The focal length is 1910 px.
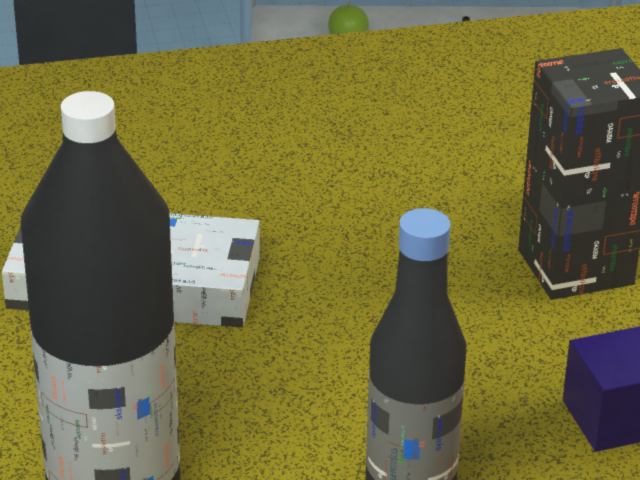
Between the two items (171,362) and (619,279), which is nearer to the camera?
(171,362)

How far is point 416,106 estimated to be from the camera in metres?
1.674

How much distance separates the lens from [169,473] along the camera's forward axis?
48.20 inches

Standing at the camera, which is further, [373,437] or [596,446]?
[596,446]

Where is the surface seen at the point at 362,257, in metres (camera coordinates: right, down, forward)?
(0.033, 0.014, 1.494)

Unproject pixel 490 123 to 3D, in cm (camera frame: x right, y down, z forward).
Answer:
(14.7, -10.1, 165.3)

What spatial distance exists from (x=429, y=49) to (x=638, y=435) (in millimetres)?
548

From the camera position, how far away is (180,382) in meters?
1.370

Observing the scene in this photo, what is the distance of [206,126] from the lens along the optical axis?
164.4 centimetres

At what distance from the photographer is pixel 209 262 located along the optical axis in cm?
142.5

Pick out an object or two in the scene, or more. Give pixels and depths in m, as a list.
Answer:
- box (583,174): 1.389 m

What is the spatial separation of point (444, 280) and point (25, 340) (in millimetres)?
391

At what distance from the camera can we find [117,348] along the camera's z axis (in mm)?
1136

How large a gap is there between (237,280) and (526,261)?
23.6 cm

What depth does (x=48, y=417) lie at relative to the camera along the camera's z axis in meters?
1.187

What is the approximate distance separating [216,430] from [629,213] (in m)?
0.352

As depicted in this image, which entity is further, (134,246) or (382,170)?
(382,170)

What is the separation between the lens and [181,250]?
1.437 m
